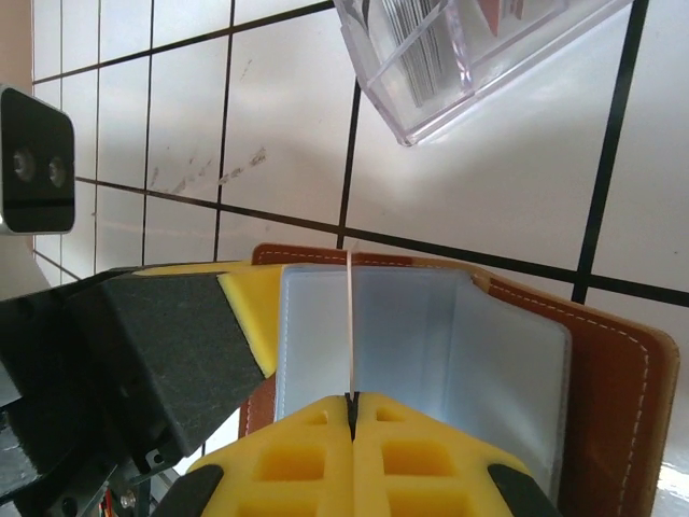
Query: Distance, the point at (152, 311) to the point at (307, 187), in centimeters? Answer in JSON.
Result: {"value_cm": 10.4}
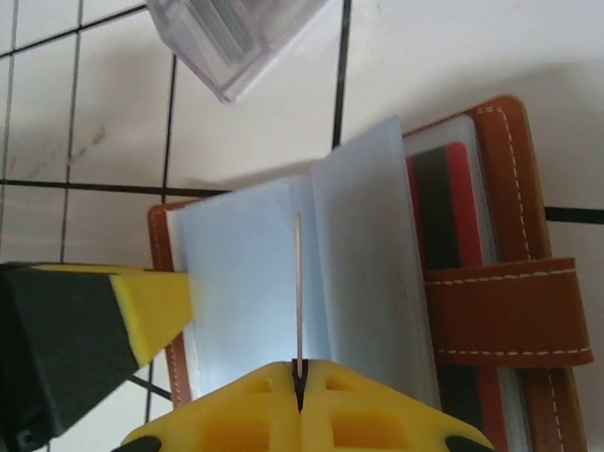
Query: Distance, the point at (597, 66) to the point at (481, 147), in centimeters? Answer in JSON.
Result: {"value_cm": 4.1}
